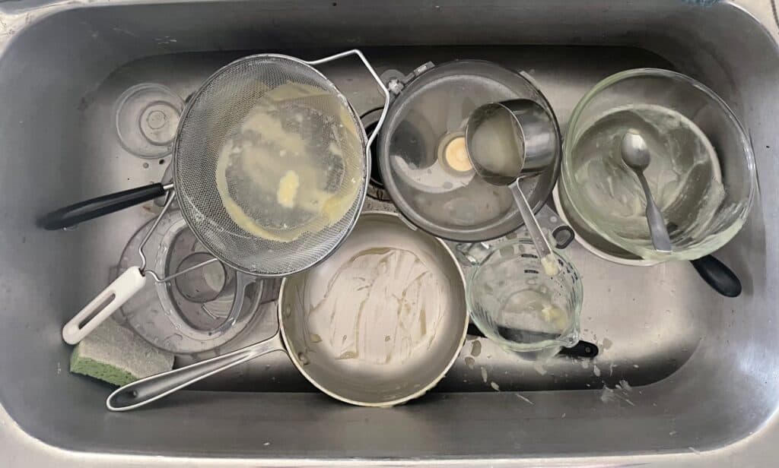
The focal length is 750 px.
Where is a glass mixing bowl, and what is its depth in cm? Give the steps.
Pixel: (675, 168)
Opposite edges: (577, 105), (742, 222)
Apparent size = √((742 - 577)² + (222 - 105)²) = 202 px
Real size ≈ 19.7 cm
Distance = focal length × real size / apparent size = 750 × 19.7 / 202 = 73.1 cm
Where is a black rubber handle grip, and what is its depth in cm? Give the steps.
Pixel: (564, 352)
Opposite edges: (467, 331), (599, 352)
Apparent size = √((599 - 467)² + (352 - 331)²) = 134 px
Real size ≈ 13.9 cm
Distance = focal length × real size / apparent size = 750 × 13.9 / 134 = 77.8 cm
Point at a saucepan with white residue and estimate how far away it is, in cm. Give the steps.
Pixel: (355, 321)
Opposite edges: (109, 408), (464, 280)
Apparent size = √((464 - 109)² + (408 - 280)²) = 377 px
Real size ≈ 39.9 cm
Distance = focal length × real size / apparent size = 750 × 39.9 / 377 = 79.4 cm
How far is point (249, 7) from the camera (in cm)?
70.7
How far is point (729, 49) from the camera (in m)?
0.714
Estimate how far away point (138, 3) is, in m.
0.694
